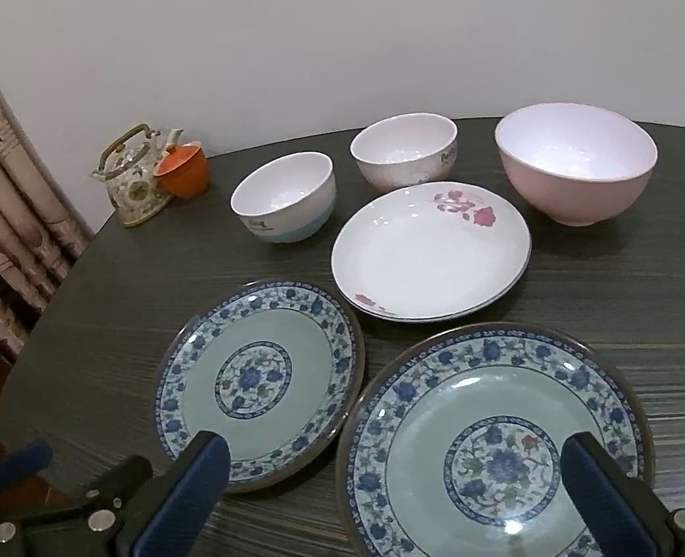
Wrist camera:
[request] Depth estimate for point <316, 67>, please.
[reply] approx. 0.552 m
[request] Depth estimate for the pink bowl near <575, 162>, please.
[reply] approx. 0.358 m
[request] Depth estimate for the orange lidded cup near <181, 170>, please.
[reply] approx. 0.573 m
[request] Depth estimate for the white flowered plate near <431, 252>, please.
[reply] approx. 0.370 m
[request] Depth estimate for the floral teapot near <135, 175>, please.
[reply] approx. 0.594 m
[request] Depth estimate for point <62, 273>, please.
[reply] approx. 0.956 m
